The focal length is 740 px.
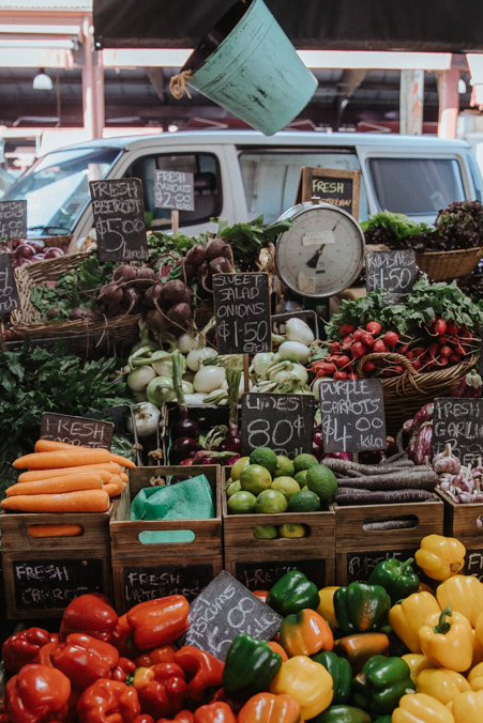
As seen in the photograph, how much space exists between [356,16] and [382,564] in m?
2.77

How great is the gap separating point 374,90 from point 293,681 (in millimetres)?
17490

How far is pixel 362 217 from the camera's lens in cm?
699

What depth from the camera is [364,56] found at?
10363 millimetres

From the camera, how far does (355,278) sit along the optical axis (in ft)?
11.8

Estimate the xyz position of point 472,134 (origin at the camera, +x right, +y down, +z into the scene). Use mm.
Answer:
(4293, -4179, 13943)

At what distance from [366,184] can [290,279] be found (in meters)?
3.52

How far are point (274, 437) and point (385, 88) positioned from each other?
16624 millimetres

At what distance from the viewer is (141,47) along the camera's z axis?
3.63 metres

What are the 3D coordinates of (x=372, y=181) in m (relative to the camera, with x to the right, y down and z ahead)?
(1.20, -1.63, 6.85)

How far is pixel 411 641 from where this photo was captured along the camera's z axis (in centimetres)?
188

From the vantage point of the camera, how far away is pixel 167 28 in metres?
3.61

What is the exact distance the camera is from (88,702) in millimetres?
1631

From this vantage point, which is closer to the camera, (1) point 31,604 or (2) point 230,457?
(1) point 31,604

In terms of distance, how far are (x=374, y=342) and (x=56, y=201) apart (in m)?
4.25

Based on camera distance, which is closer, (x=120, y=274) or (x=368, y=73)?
(x=120, y=274)

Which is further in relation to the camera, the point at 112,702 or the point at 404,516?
the point at 404,516

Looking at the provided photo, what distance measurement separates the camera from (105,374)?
127 inches

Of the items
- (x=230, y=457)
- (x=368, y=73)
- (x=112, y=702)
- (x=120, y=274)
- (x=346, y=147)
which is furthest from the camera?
(x=368, y=73)

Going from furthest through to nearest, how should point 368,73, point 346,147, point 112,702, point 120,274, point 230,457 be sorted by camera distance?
point 368,73, point 346,147, point 120,274, point 230,457, point 112,702

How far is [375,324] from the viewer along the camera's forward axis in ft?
9.72

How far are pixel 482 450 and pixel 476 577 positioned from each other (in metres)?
0.46

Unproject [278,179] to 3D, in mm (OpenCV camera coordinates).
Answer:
(335, -1579, 6619)
